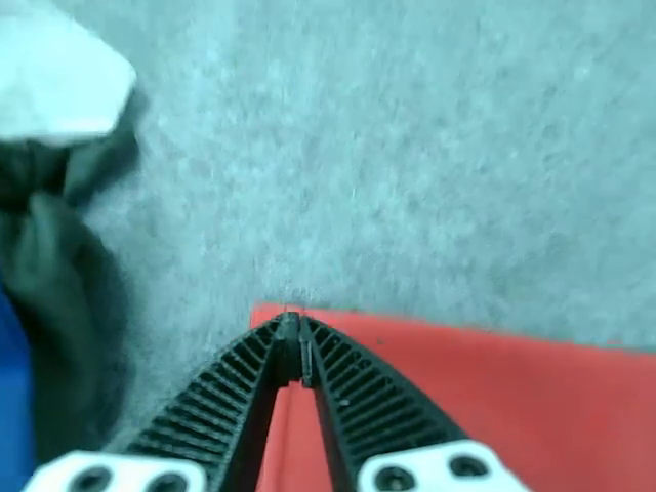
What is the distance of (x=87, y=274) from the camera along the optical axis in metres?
0.176

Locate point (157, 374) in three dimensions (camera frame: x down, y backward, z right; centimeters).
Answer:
(5.0, -17.7, -6.0)

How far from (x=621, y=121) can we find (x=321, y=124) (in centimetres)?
14.6

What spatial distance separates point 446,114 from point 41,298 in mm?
181

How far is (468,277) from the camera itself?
198 millimetres

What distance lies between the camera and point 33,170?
0.169 m

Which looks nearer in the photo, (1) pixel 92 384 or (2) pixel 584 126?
(1) pixel 92 384

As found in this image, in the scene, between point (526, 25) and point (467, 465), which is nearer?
point (467, 465)

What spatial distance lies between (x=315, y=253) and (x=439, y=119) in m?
0.088

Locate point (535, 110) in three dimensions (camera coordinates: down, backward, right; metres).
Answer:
(-0.063, -0.224, 0.104)

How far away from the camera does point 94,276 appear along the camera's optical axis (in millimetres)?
183

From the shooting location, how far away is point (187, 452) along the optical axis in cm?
7.9

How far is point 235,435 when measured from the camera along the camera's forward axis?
0.084 meters

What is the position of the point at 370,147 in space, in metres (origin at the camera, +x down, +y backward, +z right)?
(-0.043, -0.211, 0.024)

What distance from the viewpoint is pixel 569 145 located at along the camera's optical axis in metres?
0.220

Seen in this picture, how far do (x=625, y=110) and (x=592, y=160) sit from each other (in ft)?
0.119

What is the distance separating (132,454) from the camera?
0.253 feet

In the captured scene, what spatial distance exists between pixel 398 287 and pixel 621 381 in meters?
0.098

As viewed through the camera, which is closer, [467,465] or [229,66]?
[467,465]

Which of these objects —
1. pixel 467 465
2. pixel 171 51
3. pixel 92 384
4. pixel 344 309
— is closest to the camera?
pixel 467 465

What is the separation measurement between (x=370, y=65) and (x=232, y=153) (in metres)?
0.080

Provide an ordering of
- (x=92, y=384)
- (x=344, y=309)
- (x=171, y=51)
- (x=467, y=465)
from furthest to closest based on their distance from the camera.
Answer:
(x=171, y=51) > (x=344, y=309) > (x=92, y=384) > (x=467, y=465)

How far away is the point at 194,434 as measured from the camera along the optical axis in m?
0.084
